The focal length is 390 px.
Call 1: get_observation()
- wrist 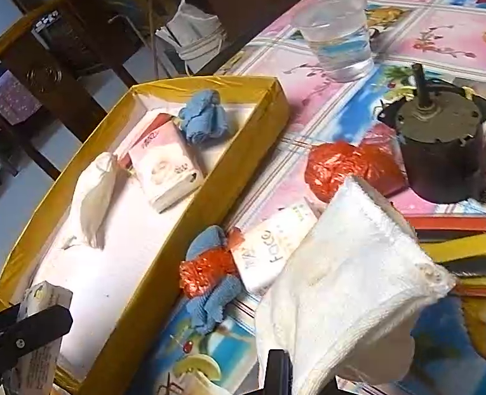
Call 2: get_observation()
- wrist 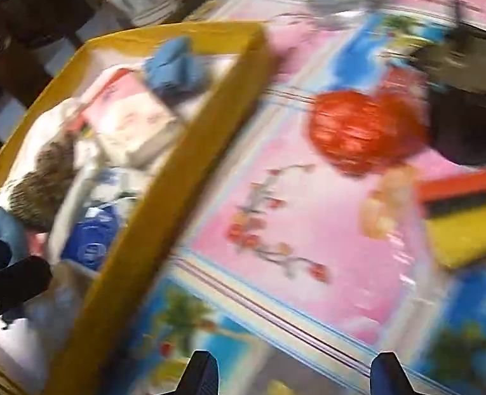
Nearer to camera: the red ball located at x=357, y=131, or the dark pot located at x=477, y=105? dark pot
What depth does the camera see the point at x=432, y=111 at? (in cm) 19.6
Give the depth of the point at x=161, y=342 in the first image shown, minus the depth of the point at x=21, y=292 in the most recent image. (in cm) 11.1
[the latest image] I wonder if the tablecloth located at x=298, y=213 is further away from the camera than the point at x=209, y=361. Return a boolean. True
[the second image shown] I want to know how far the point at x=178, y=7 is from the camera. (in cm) 181.3
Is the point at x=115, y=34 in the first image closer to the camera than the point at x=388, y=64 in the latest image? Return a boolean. False
